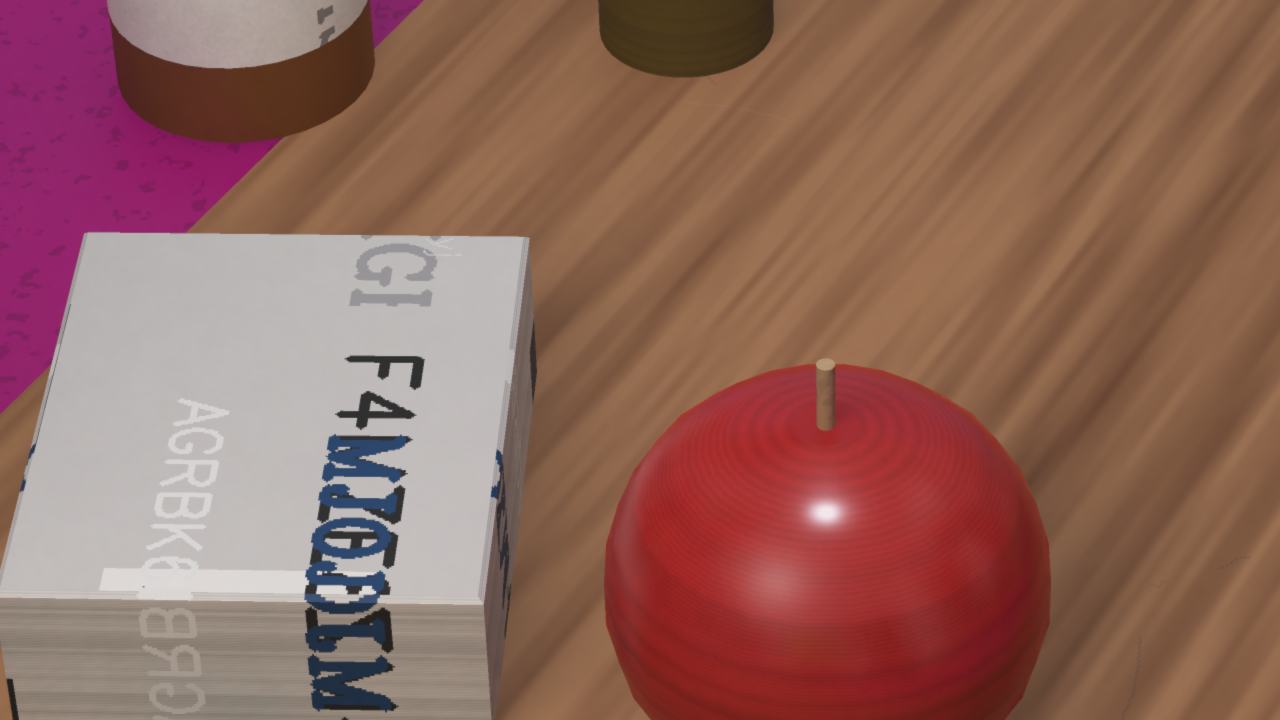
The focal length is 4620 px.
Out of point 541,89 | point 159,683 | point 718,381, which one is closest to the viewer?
point 159,683

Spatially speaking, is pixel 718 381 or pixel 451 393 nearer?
pixel 451 393

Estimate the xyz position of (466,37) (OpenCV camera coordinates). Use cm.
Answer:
(-2.9, -5.4, 78.0)

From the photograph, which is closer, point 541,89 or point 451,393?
point 451,393

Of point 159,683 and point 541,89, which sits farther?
point 541,89

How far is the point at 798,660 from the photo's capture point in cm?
59.7

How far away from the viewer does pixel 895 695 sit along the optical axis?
23.63 inches

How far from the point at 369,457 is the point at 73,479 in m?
0.042

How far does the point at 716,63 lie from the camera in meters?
0.768

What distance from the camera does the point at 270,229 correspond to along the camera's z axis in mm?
739

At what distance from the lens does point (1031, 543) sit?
0.613 metres

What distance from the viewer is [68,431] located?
2.157ft

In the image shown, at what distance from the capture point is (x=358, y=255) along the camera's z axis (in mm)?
688

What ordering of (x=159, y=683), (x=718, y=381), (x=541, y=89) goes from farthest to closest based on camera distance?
(x=541, y=89) → (x=718, y=381) → (x=159, y=683)

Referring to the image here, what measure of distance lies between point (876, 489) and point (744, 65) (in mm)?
183

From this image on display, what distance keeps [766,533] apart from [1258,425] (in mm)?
122

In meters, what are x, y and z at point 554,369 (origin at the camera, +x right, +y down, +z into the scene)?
(-0.013, 0.001, 0.709)

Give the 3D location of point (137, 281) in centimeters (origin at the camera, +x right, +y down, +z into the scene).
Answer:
(-7.4, -1.2, 68.4)

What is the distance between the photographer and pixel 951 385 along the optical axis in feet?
2.306

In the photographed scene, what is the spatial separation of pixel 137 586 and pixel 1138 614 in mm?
143

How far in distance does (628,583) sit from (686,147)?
0.510ft

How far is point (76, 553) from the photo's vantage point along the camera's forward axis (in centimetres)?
63.7
